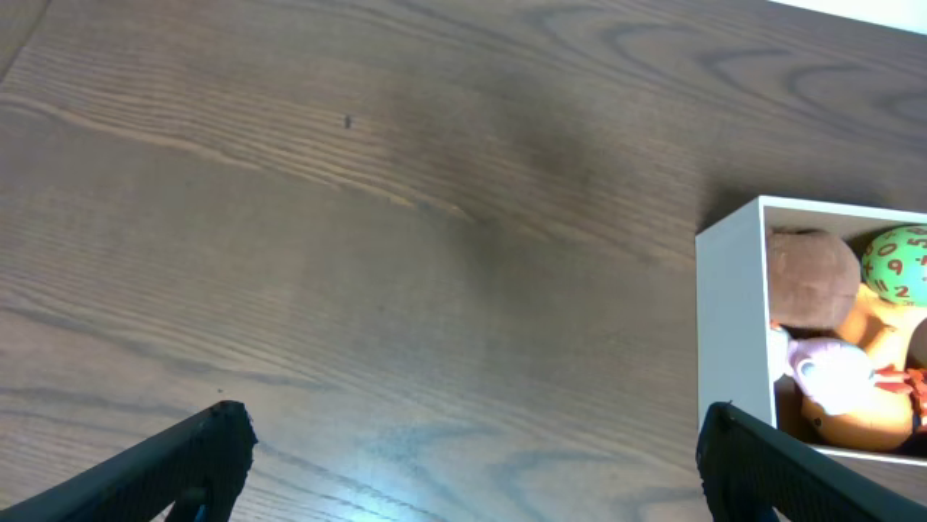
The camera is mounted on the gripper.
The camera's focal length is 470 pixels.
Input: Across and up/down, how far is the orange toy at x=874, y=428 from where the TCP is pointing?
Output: right by 12.5 inches and down by 8.0 inches
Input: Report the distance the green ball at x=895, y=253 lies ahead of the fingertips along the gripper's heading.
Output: 10.3 inches
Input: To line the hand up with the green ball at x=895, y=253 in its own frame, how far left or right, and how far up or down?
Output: right by 13.3 inches and down by 3.3 inches
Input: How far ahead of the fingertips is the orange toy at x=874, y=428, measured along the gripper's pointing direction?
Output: 7.8 inches
